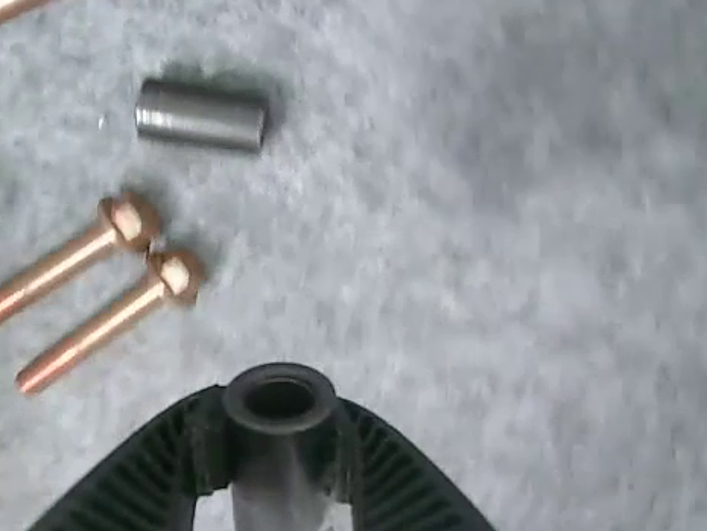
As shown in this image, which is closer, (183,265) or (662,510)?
(183,265)

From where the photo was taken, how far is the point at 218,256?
21.3 cm

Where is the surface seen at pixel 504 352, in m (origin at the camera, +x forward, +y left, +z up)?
(0.227, -0.049, -0.029)

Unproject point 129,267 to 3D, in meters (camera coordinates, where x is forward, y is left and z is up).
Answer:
(0.213, 0.070, 0.000)

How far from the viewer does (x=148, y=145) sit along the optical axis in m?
0.202

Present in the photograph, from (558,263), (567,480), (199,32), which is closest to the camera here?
(199,32)

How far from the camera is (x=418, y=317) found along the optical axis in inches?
8.74

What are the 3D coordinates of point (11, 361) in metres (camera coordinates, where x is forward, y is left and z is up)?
(0.221, 0.113, -0.032)

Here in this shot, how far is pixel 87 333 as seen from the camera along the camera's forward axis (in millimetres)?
210

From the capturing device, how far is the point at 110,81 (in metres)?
0.196

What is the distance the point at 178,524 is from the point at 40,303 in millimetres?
145

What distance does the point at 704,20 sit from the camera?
0.648 feet

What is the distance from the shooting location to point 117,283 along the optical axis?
0.215m

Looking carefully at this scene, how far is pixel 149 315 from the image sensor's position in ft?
0.716

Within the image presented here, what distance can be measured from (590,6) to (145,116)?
12.5 cm

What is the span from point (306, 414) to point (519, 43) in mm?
132

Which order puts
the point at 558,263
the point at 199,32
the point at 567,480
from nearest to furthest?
the point at 199,32 → the point at 558,263 → the point at 567,480

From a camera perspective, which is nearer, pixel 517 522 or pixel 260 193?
pixel 260 193

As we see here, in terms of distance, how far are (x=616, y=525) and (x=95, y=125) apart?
0.223m

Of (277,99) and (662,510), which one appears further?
(662,510)

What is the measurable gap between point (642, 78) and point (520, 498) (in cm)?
14.4

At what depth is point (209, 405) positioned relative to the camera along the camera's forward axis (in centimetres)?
12.1

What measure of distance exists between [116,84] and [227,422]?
12.3 cm
